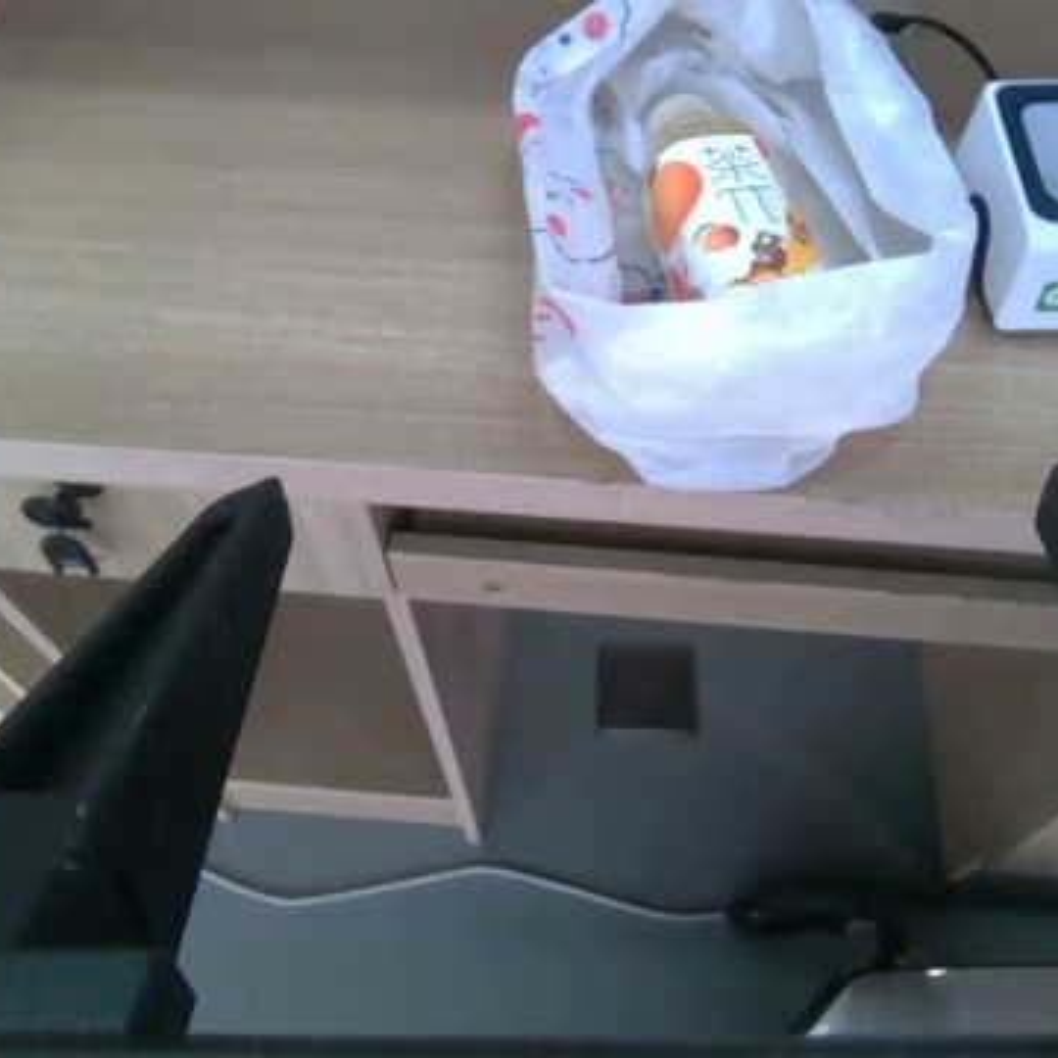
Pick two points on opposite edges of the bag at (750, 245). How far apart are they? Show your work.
Physical span ≈ 17.5 cm
Edges: (533, 245), (974, 245)
Span in the image = 974 - 533 = 441 px
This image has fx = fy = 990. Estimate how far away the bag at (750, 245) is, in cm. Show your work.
Distance from the camera = focal length · physical span / span in the image = 990 · 17.5 / 441 = 39.3 cm
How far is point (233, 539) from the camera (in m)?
0.11
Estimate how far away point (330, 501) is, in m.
0.47
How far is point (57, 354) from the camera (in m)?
0.46
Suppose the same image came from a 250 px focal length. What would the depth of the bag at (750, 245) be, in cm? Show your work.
Distance from the camera = focal length · physical span / span in the image = 250 · 17.5 / 441 = 9.9 cm
